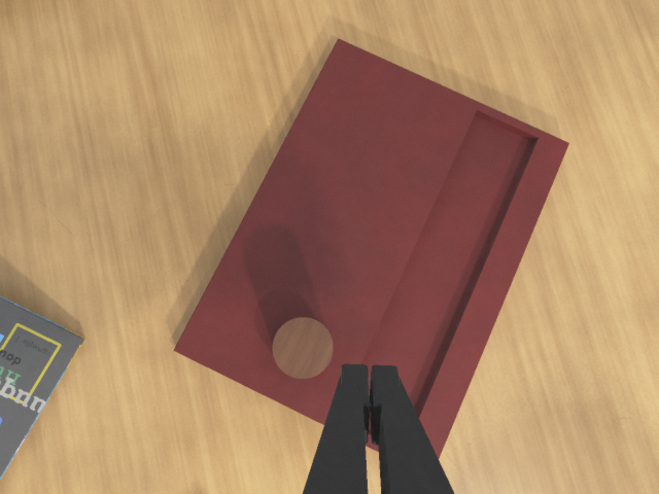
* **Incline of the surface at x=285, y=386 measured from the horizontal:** 0 degrees
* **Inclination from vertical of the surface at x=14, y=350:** 77 degrees
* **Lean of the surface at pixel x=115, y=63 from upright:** 90 degrees
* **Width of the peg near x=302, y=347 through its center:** 0.028 metres
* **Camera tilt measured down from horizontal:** 79 degrees
